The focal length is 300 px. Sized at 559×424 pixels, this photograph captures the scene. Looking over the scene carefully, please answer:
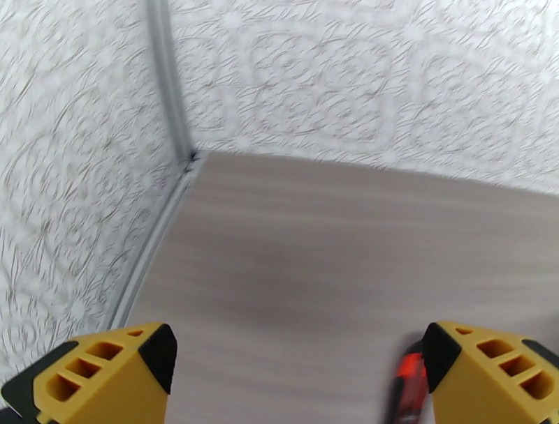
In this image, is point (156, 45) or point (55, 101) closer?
point (55, 101)

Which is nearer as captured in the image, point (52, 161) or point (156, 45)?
point (52, 161)

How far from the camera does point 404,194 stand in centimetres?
41.0

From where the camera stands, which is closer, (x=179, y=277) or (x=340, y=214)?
(x=179, y=277)

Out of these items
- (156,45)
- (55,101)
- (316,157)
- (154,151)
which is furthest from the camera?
(316,157)

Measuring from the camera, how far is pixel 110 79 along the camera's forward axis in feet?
0.924

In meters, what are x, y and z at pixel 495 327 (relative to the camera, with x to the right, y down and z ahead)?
(0.242, 0.149, 0.259)

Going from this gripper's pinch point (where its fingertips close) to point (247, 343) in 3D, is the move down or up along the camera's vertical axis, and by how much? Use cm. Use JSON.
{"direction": "down", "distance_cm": 9.0}

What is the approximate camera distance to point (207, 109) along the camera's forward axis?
0.442 meters

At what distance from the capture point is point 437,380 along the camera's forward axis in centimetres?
7.7

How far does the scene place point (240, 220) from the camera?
0.372m

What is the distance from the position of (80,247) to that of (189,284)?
145 millimetres

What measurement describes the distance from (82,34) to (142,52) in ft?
0.403

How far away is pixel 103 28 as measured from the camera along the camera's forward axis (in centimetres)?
23.8

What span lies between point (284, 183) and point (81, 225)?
283 mm

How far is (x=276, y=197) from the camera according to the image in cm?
40.1

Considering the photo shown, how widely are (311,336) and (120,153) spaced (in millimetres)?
322

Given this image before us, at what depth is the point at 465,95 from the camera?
0.358 m

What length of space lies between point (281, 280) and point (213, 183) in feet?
0.601

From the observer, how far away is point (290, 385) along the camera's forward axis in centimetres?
23.4

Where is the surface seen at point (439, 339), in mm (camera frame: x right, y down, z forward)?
(50, 46, 82)

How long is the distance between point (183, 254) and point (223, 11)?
1.061 feet

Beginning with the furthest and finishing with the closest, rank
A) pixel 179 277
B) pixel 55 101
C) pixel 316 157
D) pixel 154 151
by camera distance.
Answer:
pixel 316 157
pixel 154 151
pixel 179 277
pixel 55 101

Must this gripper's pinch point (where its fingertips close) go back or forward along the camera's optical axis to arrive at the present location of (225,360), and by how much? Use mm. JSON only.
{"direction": "forward", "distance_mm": 159}

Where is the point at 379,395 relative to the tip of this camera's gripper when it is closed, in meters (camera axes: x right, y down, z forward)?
(0.080, 0.136, 0.133)

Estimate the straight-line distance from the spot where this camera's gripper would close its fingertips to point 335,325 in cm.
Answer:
20.6

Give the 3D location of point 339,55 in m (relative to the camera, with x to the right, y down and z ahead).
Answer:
(0.062, -0.198, 0.357)
